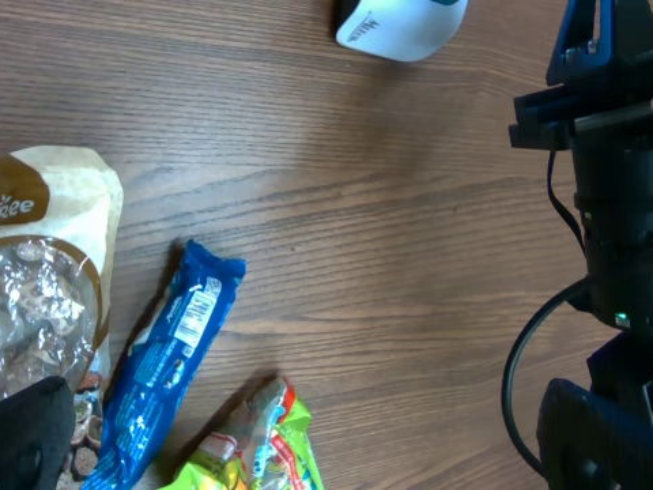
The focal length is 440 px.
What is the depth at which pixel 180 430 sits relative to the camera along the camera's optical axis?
329mm

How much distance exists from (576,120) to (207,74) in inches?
9.57

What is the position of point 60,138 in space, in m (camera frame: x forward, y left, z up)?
(0.283, 0.177, 0.071)

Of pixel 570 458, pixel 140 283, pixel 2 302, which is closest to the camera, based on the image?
pixel 570 458

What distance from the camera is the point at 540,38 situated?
47.5 centimetres

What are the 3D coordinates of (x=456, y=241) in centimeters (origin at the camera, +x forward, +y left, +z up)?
(43.9, -12.6, 0.3)

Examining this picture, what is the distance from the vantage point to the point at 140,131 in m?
0.305

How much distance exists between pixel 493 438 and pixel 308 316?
264mm

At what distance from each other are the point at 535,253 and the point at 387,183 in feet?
0.668

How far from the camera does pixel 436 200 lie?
0.425 meters

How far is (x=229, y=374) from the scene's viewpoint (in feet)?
1.128

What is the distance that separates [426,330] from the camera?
42.9 cm

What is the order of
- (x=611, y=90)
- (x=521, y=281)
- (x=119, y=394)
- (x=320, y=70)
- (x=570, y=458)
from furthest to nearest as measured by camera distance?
1. (x=521, y=281)
2. (x=320, y=70)
3. (x=119, y=394)
4. (x=611, y=90)
5. (x=570, y=458)

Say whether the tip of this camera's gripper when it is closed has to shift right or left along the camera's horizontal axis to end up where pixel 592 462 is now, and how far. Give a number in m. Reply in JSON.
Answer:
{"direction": "right", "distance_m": 0.052}

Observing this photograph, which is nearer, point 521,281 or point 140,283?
point 140,283

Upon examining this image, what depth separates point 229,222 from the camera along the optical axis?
1.106 ft

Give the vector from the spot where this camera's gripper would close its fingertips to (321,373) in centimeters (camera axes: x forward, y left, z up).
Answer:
(28.6, -0.2, -7.7)

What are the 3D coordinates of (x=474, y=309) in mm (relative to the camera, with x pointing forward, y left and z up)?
(454, -148, -65)

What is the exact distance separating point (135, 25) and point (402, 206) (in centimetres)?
25.8

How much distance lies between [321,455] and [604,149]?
0.316m

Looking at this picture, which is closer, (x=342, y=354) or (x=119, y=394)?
(x=119, y=394)

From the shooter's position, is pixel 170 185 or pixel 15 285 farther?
pixel 170 185

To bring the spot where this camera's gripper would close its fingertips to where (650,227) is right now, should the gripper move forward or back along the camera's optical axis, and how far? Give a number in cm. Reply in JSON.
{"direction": "forward", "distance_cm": 12.7}

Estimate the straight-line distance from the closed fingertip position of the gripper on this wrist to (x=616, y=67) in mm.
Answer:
206

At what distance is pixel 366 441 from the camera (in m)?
0.406

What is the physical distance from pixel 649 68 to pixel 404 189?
22.1cm

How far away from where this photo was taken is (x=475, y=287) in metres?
0.453
